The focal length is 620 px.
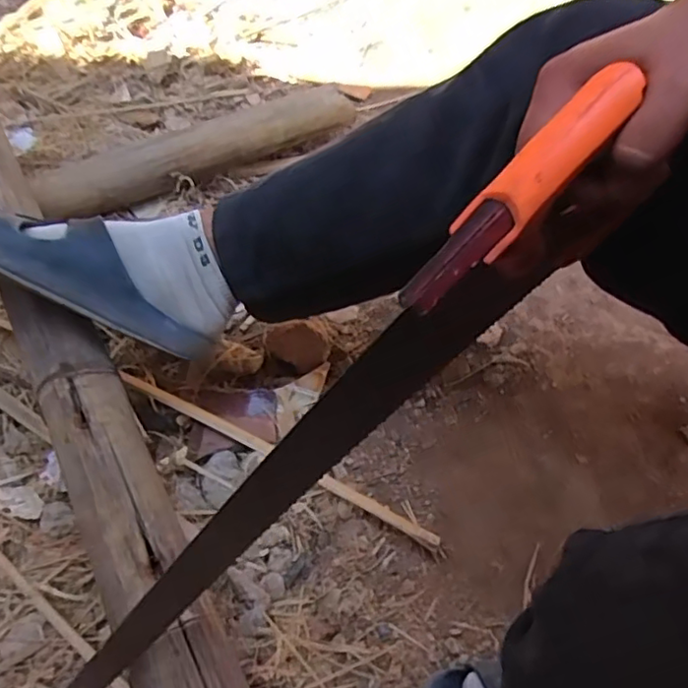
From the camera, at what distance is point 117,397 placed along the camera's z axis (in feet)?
1.758

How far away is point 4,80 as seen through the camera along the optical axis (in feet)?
3.342

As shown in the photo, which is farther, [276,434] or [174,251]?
[276,434]

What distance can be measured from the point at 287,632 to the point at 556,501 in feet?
0.984

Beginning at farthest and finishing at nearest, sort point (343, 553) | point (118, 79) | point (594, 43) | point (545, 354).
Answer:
point (118, 79)
point (545, 354)
point (343, 553)
point (594, 43)

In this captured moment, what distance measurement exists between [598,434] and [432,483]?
0.195 m

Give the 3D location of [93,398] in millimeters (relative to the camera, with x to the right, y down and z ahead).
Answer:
(-212, 46, 530)

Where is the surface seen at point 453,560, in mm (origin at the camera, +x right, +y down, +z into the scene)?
(107, 211, 608)

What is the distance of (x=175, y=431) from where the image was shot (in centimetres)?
66.0

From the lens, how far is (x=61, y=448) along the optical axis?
0.507m

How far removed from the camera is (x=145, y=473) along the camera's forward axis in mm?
495

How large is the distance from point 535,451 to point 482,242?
43.0 cm

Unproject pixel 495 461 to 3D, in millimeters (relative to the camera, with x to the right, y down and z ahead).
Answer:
(163, 126, 666)

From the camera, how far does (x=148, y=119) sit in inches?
39.55

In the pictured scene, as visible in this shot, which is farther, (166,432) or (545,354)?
(545,354)

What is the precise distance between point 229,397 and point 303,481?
0.288m

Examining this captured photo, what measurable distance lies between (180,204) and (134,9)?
0.483m

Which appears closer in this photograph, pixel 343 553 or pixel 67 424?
pixel 67 424

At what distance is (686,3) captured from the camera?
299mm

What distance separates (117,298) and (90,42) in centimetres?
83.7

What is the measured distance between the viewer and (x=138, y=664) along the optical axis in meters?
0.411

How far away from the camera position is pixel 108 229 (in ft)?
1.827

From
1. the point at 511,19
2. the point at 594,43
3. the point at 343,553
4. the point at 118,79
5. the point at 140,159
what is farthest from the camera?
the point at 511,19
